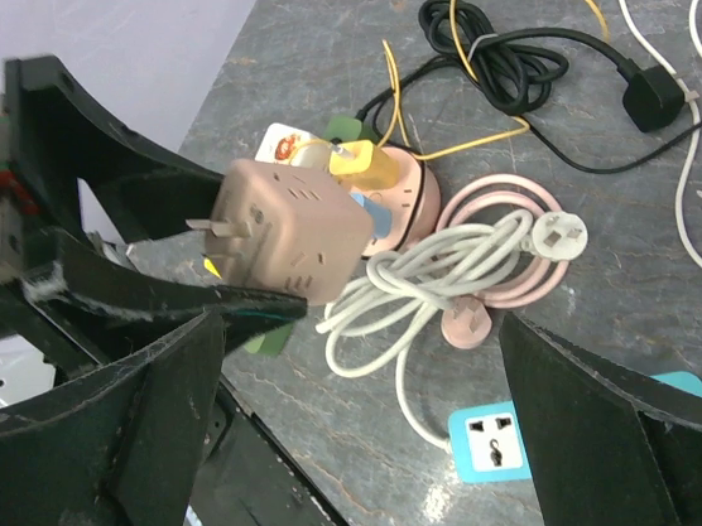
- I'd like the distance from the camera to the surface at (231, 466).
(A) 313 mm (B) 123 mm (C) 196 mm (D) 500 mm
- (D)
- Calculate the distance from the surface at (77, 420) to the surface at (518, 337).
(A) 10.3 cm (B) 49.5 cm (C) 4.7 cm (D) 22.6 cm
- (A)
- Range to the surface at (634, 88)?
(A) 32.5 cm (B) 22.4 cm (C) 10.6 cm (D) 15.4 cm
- (A)
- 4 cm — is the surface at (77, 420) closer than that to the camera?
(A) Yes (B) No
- (B)
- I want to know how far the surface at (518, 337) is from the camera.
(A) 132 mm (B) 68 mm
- (A)
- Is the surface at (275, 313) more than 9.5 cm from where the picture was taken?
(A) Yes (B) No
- (A)
